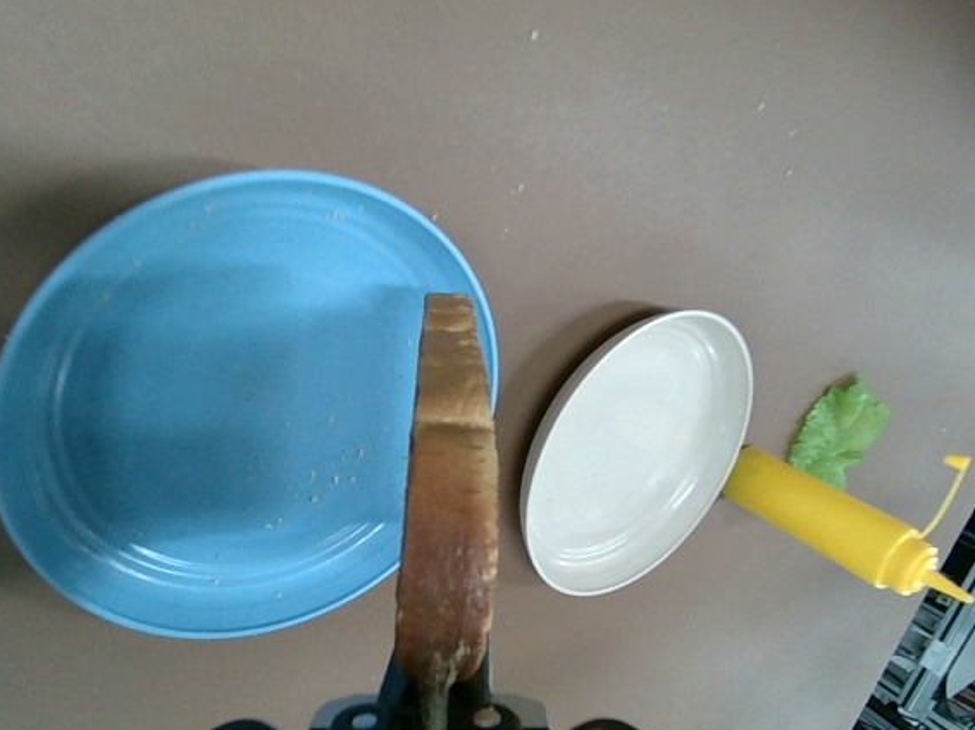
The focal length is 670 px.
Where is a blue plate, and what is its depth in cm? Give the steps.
Position in the image: (204, 389)
Edge pixels: (109, 617), (354, 183)
Apparent size = sqrt((354 - 109)**2 + (617 - 183)**2) = 498 px
Actual size ~ 18.6 cm
Distance = focal length * actual size / apparent size = 670 * 18.6 / 498 = 25.0 cm
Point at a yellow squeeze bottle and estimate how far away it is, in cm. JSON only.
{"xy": [862, 538], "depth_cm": 47.5}
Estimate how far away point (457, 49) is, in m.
0.275
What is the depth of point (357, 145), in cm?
26.6
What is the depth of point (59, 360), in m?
0.222
